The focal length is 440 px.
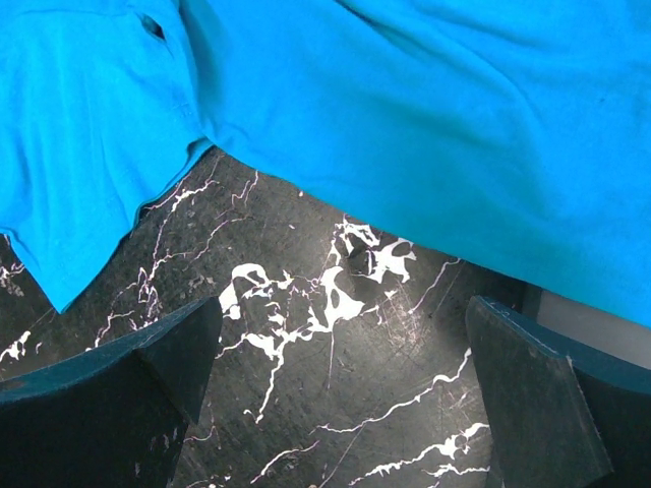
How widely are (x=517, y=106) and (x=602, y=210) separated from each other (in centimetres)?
5.6

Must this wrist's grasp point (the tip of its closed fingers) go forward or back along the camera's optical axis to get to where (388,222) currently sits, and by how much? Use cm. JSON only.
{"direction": "forward", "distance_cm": 5.9}

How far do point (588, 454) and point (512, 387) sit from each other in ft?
0.111

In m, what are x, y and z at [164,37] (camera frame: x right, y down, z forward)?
(-0.085, -0.109, 0.237)

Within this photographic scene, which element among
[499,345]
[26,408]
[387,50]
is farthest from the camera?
[387,50]

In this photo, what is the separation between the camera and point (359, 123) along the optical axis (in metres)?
0.208

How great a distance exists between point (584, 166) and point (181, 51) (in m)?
0.201

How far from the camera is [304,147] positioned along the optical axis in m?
0.219

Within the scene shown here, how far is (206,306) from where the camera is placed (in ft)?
0.453

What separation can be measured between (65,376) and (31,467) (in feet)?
0.069

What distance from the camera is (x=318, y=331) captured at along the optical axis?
231 millimetres

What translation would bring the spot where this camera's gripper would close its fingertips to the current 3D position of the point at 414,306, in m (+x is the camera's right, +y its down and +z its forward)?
(0.043, 0.011, 0.063)

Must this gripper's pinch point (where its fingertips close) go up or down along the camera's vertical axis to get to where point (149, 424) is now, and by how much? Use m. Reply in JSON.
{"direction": "down", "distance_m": 0.020}

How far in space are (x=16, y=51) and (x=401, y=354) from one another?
0.285 metres

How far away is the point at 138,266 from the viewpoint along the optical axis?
0.868ft

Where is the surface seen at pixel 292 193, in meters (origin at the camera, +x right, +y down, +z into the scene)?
(-0.016, -0.026, 0.226)

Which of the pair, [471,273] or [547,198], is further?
[471,273]

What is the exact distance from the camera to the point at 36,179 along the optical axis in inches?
10.97

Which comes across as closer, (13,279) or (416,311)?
(416,311)

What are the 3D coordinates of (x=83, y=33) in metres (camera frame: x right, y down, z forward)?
(-0.136, -0.119, 0.255)

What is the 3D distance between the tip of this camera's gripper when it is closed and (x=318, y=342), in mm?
89

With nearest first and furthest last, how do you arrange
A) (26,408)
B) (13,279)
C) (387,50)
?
1. (26,408)
2. (387,50)
3. (13,279)

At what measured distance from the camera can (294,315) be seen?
0.769 feet

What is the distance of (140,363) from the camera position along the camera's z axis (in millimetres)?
95

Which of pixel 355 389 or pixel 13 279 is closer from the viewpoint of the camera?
pixel 355 389

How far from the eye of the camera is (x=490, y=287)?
0.200m

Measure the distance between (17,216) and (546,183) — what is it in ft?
1.003
